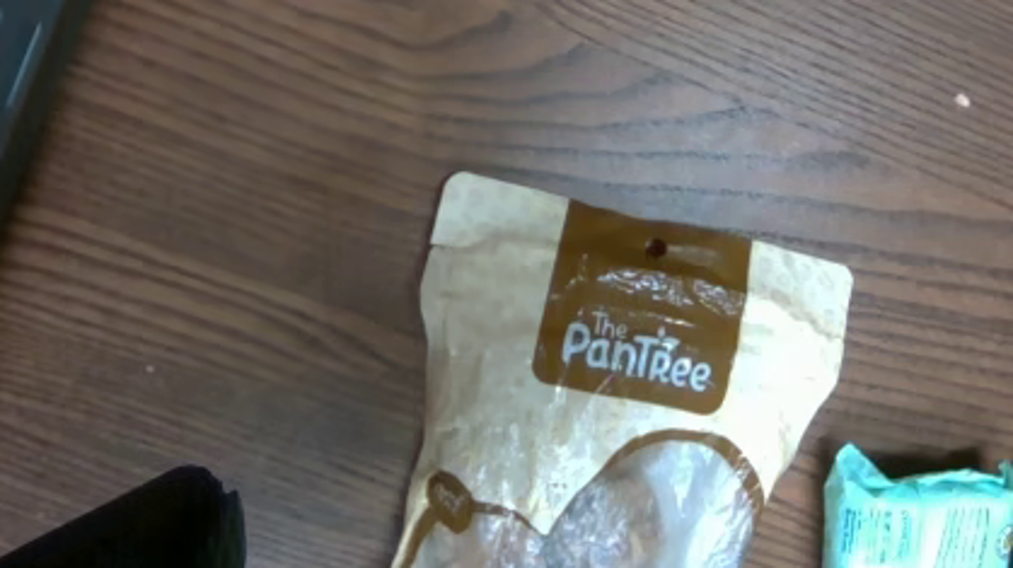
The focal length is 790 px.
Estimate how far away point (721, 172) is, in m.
0.300
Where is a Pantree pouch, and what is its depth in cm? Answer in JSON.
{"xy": [637, 337], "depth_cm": 27.0}
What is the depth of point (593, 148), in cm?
29.3
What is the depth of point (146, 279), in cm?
27.6
